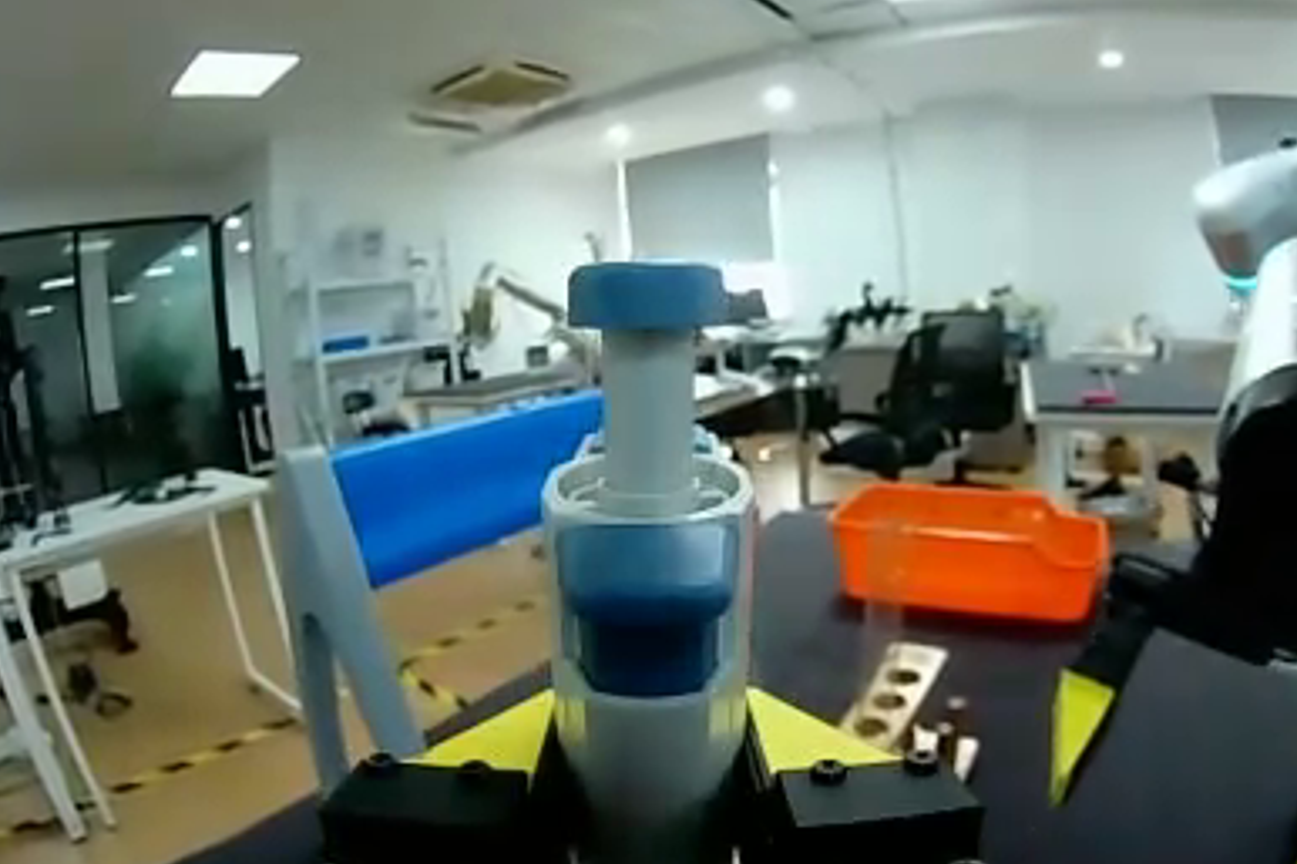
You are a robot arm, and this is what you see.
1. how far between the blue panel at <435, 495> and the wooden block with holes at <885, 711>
28.0 cm
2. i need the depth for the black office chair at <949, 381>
328.0 cm
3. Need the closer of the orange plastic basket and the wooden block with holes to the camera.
the wooden block with holes
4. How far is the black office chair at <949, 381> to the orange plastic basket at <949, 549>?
291.0 cm
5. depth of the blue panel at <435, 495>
35.0 cm
